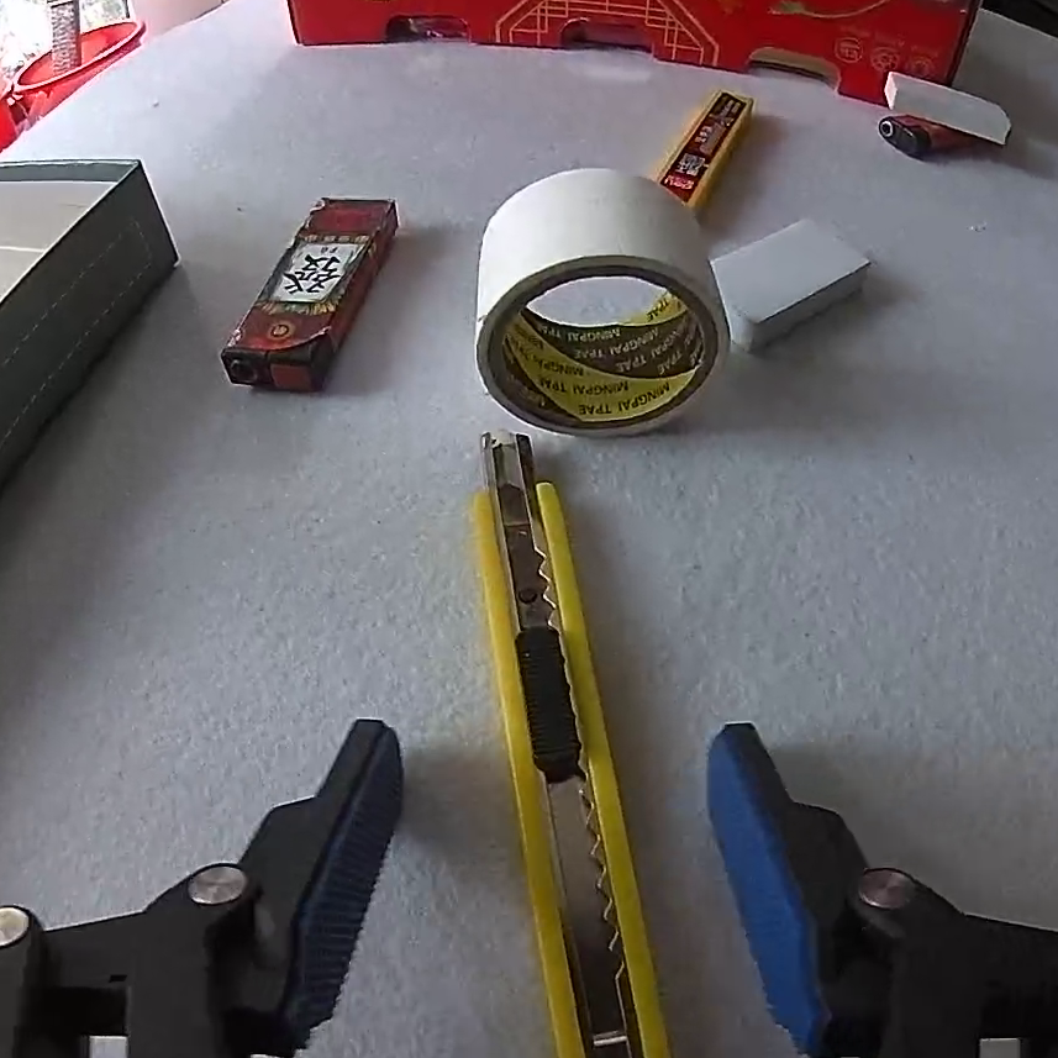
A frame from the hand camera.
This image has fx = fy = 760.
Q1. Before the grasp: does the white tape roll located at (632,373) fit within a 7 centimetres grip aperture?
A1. Yep

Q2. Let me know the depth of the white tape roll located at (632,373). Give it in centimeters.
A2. About 15.9 centimetres

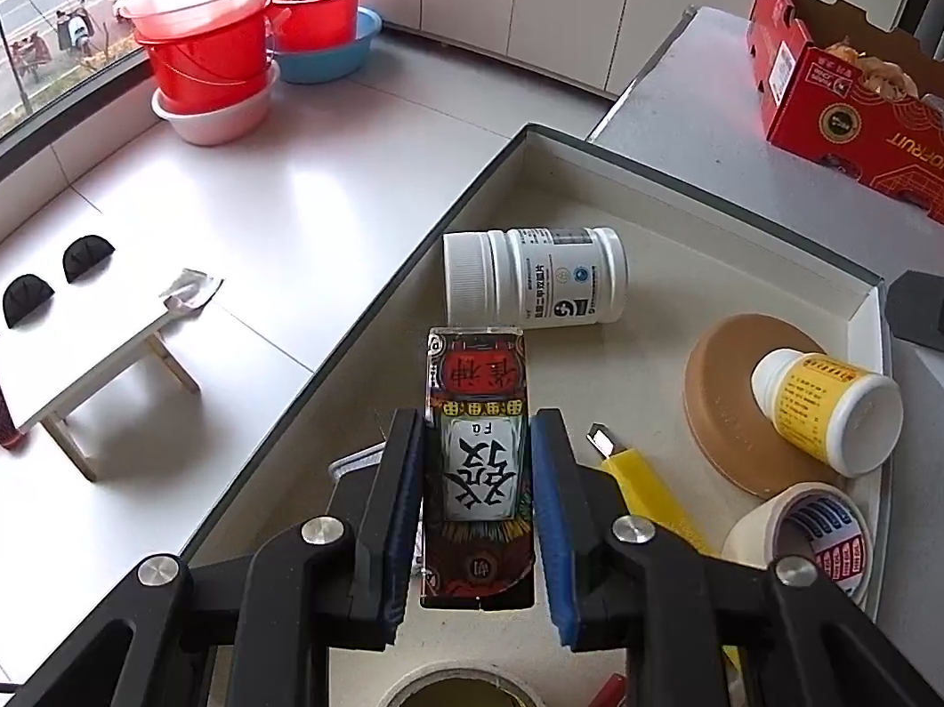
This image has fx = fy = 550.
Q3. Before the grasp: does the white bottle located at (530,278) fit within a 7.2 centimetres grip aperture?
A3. Yep

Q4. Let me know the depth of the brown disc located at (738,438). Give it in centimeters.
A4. About 17.8 centimetres

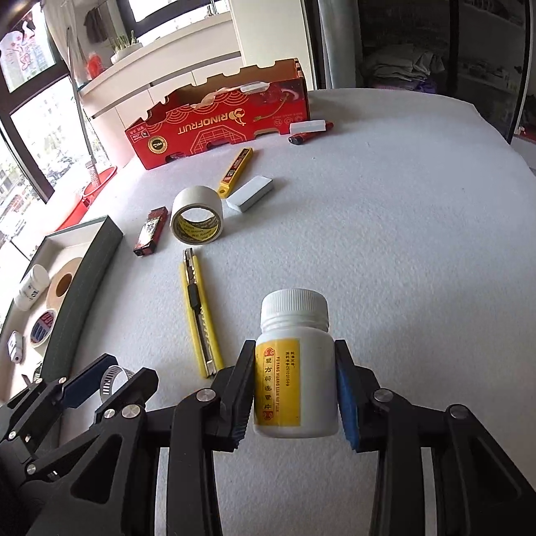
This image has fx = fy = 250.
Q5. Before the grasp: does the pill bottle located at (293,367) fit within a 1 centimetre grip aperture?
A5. Nope

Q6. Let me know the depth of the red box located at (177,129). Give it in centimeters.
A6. About 30.0 centimetres

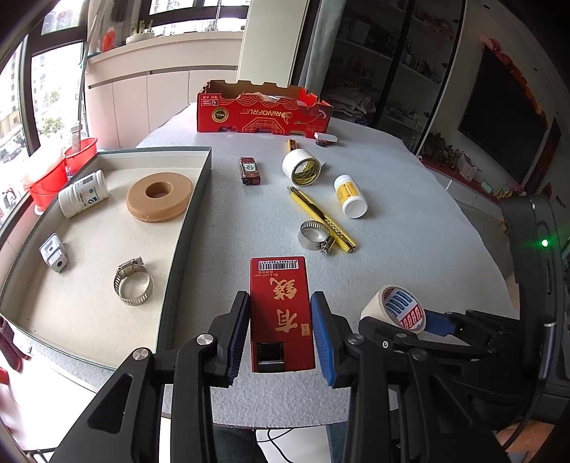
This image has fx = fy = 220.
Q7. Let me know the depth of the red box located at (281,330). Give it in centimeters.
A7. About 10.8 centimetres

